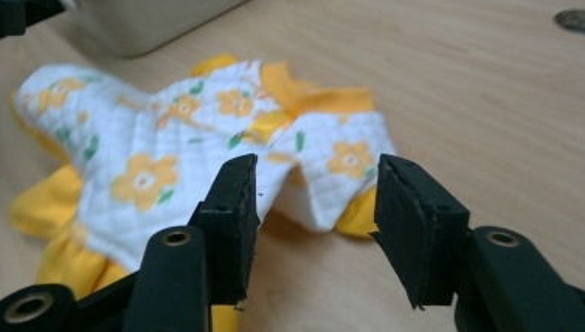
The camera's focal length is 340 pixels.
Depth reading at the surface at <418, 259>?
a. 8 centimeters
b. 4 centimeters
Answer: a. 8 centimeters
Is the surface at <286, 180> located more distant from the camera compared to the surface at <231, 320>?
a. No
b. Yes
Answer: b. Yes
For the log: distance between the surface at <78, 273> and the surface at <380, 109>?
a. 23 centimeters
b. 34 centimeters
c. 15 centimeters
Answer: a. 23 centimeters
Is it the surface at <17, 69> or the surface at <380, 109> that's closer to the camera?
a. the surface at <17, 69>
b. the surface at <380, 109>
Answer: b. the surface at <380, 109>
